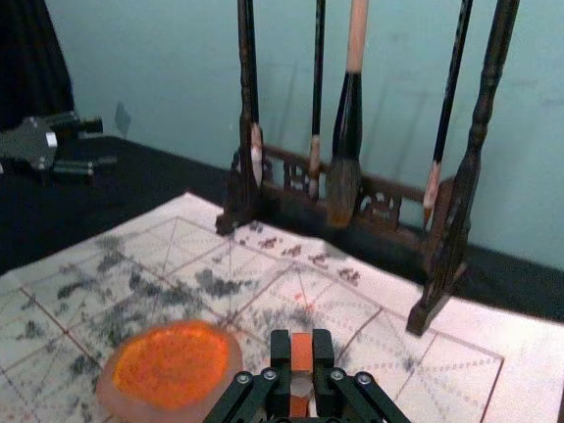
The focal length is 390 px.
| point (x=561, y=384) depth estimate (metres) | 0.265 |
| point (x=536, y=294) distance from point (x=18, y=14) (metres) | 1.018 |
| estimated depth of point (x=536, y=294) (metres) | 0.355 |
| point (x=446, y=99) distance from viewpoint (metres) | 0.276 |
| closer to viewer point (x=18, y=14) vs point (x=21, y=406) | point (x=21, y=406) |
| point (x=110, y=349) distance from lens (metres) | 0.311 |
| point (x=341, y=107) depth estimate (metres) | 0.326 |
